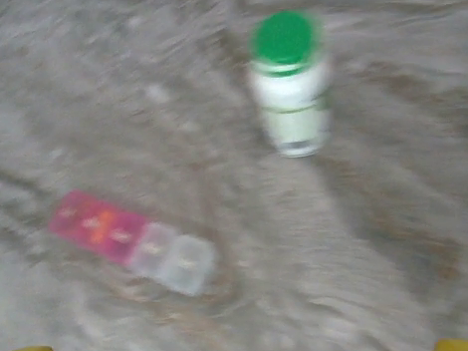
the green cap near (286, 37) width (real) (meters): 0.040
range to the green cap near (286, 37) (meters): 0.234
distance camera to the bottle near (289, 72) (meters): 0.235
